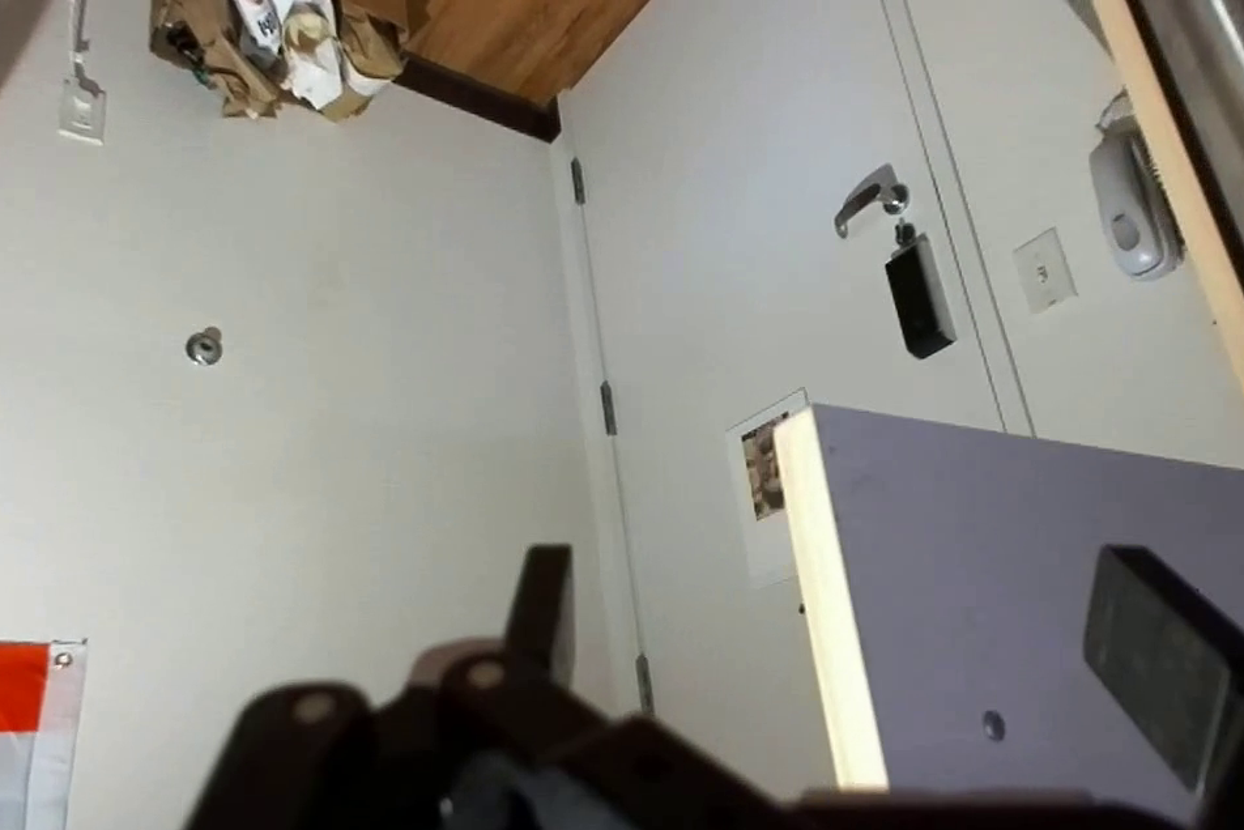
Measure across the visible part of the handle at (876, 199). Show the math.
Real size ~ 14.1 cm
Opposite edges: (835, 231), (900, 182)
Size in the image = sqrt((900 - 835)**2 + (231 - 182)**2) = 81 px
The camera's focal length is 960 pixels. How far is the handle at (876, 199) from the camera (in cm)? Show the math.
Depth = focal length * real size / size in the image = 960 * 14.1 / 81 = 167.1 cm
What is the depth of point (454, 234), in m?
2.402
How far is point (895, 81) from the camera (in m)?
1.722
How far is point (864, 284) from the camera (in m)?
1.720
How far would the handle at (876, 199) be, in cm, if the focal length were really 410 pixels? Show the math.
Depth = focal length * real size / size in the image = 410 * 14.1 / 81 = 71.4 cm
